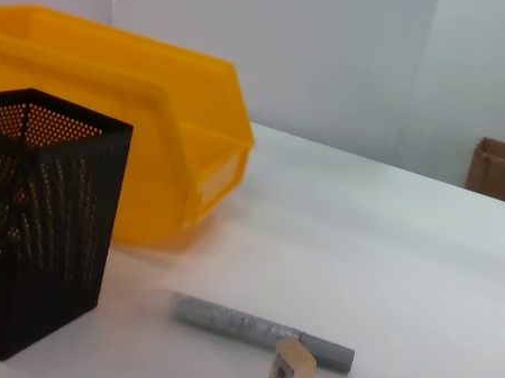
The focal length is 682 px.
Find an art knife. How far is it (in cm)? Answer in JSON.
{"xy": [252, 327], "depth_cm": 38.9}
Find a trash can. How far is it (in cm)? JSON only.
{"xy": [151, 145], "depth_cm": 43.9}
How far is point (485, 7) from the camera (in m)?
2.71
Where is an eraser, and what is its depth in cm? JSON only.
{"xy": [291, 360], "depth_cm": 33.1}
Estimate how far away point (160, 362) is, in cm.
35.5
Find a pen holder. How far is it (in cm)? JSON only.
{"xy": [38, 228], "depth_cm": 31.8}
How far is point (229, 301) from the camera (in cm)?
43.1
